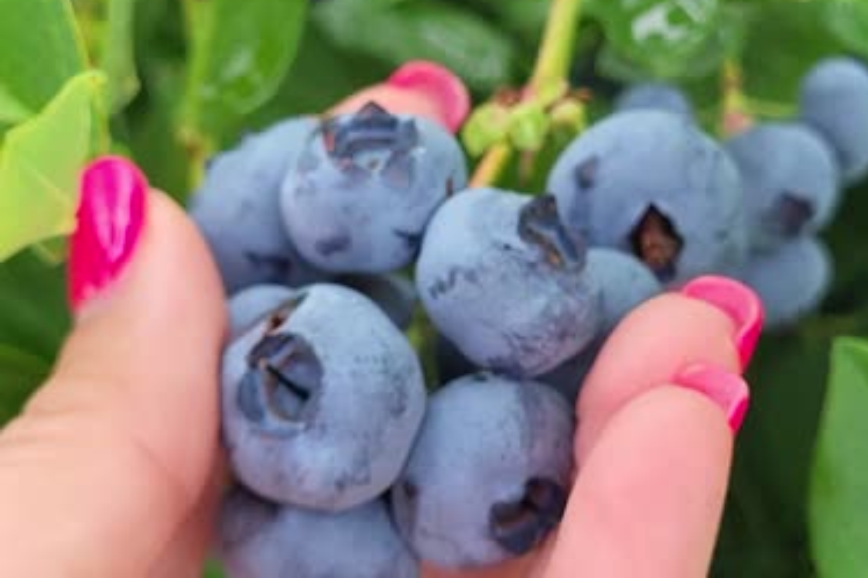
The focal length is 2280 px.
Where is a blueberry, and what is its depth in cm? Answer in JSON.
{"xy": [321, 400], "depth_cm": 19.5}
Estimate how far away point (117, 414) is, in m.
0.200
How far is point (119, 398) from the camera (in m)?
0.201
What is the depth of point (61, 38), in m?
0.209
